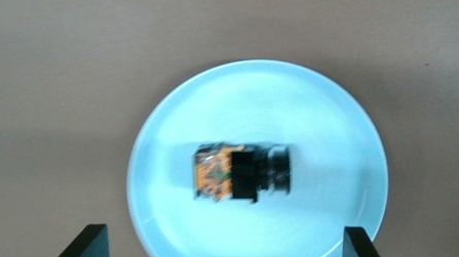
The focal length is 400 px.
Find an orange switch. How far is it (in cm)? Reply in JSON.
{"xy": [239, 170], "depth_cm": 27.3}
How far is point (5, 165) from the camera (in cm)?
30.0
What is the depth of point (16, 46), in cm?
28.9
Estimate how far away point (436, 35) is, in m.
0.294
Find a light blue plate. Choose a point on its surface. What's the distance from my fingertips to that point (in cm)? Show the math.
Where the fingertips would meet: pixel (225, 248), depth ≈ 16.4 cm
Light blue plate: pixel (170, 117), depth ≈ 28.8 cm
Forward = object depth − fingertip depth = 28.8 − 16.4 = 12.4 cm
Right of the fingertips ≈ -4.7 cm
Down from the fingertips ≈ -4.9 cm
Total distance = √(forward² + right² + down²) = √(12.4² + (-4.7)² + (-4.9)²) = 14.1 cm
